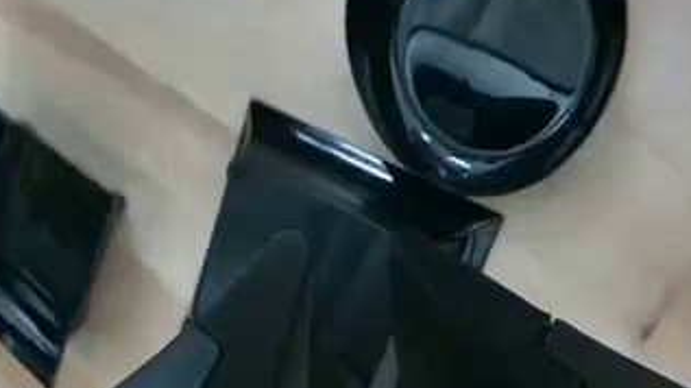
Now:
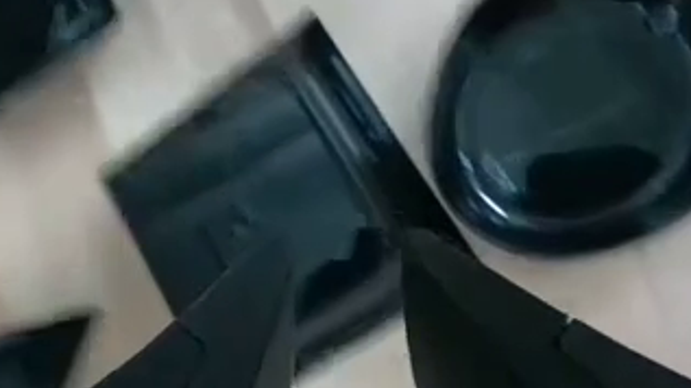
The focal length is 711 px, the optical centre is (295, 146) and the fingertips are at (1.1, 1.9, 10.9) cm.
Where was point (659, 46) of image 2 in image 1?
out of view
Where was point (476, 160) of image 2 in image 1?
[431, 132]
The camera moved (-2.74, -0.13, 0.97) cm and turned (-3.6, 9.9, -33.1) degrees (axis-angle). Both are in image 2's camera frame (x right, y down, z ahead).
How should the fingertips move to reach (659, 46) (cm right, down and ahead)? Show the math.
In image 1: out of view, so can't triangulate
Depth by eye ≈ 11.6 cm
Right of the camera = (x − centre x) × depth ÷ focal length = (659 − 295) × 11.6 ÷ 711 = 5.9 cm
Down from the camera = (y − centre y) × depth ÷ focal length = (46 − 146) × 11.6 ÷ 711 = -1.6 cm
Offset = (right, down, depth) − fingertips = (5.9, -1.6, 11.6) − (1.1, 1.9, 10.9) = (4.8, -3.5, 0.7) cm
Would closing now pinch that exact spot? no
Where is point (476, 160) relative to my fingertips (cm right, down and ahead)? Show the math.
In image 1: (431, 132)
Lens distortion: small
Without the rotation = (431, 132) rotated by (3.6, -9.9, 33.1) degrees = (311, 131)
Shift in x = 311 − 476 = -165 px
Pixels from centre = 311 − 295 = 16 px
Depth = (focal length × move right − pixels from centre × move ahead) ÷ shift = (711 × (-2.74) − 16 × 0.97) ÷ (-165) = (-1948.14 − 15.52) ÷ (-165) = -1963.66 ÷ (-165) = 11.9 cm
Right of the camera = (x − centre x) × depth ÷ focal length = (476 − 295) × 11.9 ÷ 711 = 3.0 cm
Down from the camera = (y − centre y) × depth ÷ focal length = (160 − 146) × 11.9 ÷ 711 = 0.2 cm
Offset = (right, down, depth) − fingertips = (3.0, 0.2, 11.9) − (1.1, 1.9, 10.9) = (1.9, -1.7, 1.0) cm
Would closing now pinch that exact spot? maybe
